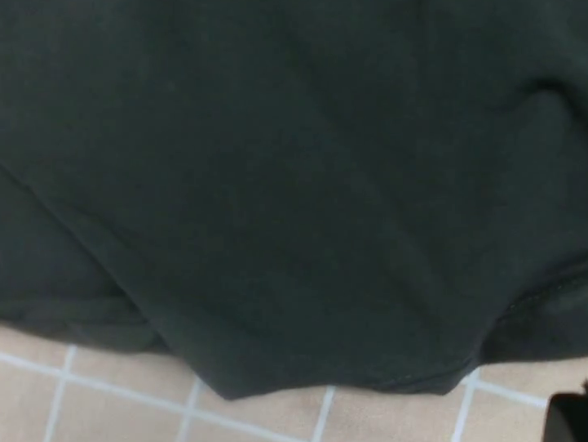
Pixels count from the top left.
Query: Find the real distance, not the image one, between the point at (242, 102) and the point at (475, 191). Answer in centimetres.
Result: Straight line: 8.7 centimetres.
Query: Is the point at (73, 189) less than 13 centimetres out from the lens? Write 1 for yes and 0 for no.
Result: 0
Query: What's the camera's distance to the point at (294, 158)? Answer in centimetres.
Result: It's roughly 26.0 centimetres from the lens.
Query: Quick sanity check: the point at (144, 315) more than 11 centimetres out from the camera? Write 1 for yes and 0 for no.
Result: 1
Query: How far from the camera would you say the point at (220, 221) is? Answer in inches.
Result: Roughly 10.2 inches from the viewpoint.
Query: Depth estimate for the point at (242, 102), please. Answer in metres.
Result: That's 0.264 metres.
